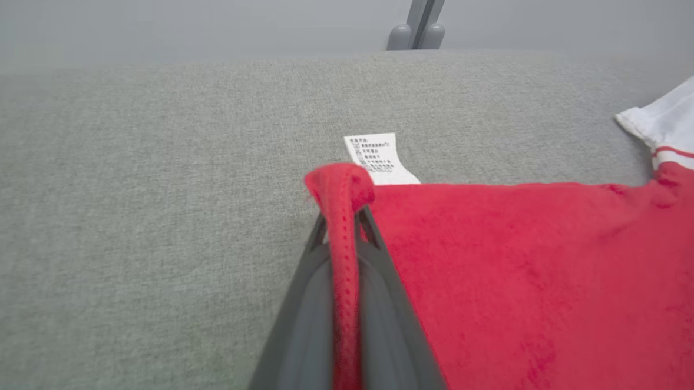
how far is the point at (x=588, y=138) from the point at (x=176, y=284) in real life
Report lengths in centimeters. The distance of the point at (x=176, y=284) from the point at (x=588, y=138) is about 26.6 centimetres.
Along the viewing direction, how far away is the point at (x=572, y=176)? Report lengths in centimeters. The point at (x=572, y=176) sits 17.3 centimetres from the camera.
Between the point at (x=176, y=284) and the point at (x=233, y=163), which is further from where the shot was taken? Ranking the point at (x=233, y=163) and the point at (x=176, y=284) by depth, the farther comes out as the point at (x=233, y=163).
Along the viewing direction, how far away is the point at (x=588, y=138)? Report lengths in centimeters. Seen from the camera, the point at (x=588, y=138) lies at a depth of 19.5 centimetres.
The point at (x=330, y=276) — depth? Report lengths in centimeters. The image puts the point at (x=330, y=276) at a depth of 7.2 centimetres.
I'm trying to figure out if the point at (x=617, y=231) or the point at (x=42, y=332) is closer to the camera. Which? Looking at the point at (x=617, y=231) and the point at (x=42, y=332), what sits nearer the lens is the point at (x=42, y=332).
How far is it from the point at (x=572, y=176) over to the point at (x=330, y=276)? Report lengths in centimeters. The distance of the point at (x=572, y=176) from the point at (x=330, y=276) is about 17.9 centimetres.
